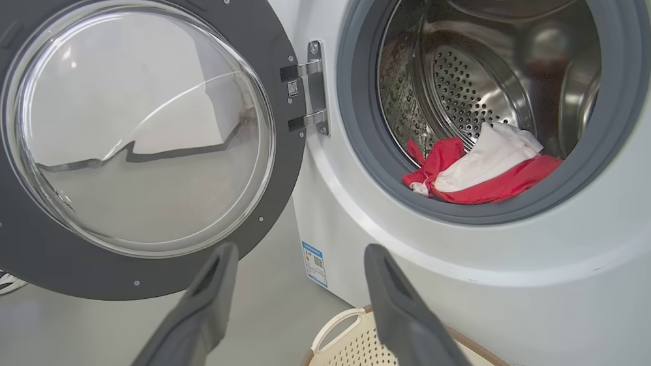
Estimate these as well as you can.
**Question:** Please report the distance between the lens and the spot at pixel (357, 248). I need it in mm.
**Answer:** I'd say 563 millimeters.

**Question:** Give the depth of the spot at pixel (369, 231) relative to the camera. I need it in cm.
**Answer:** About 52.7 centimeters.

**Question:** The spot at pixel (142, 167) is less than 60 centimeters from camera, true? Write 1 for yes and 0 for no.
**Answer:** 1

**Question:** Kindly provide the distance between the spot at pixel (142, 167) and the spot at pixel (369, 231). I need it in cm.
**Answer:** I'd say 34.8 centimeters.

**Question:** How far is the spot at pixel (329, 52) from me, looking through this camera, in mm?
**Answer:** It's roughly 460 millimeters from the lens.

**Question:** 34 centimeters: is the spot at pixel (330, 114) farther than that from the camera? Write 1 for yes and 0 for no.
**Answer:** 1

